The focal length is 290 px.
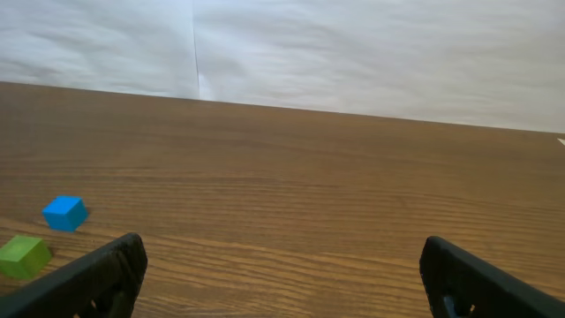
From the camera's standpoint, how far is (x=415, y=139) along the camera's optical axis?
549mm

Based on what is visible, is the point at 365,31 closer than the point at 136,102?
Yes

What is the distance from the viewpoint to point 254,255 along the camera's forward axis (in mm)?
302

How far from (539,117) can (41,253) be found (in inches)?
33.48

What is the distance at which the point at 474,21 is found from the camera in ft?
1.661

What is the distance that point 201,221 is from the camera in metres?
0.337

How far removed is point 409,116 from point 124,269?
0.634 metres

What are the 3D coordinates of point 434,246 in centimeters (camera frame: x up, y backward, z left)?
(-2.6, -9.0, -4.8)

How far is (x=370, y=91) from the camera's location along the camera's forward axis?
595 millimetres

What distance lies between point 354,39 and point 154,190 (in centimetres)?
43.7

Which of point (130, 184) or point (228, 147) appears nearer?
point (130, 184)

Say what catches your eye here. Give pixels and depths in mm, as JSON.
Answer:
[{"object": "blue cube", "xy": [64, 212], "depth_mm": 300}, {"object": "white wall", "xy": [354, 53], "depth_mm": 556}]

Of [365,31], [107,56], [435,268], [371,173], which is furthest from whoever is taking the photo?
[107,56]

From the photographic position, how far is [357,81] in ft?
1.922

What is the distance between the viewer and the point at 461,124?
620 millimetres

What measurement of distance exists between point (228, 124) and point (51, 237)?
324 mm

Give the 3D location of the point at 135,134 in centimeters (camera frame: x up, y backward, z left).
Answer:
(4.7, -49.4, 24.9)

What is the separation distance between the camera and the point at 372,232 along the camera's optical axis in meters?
0.340
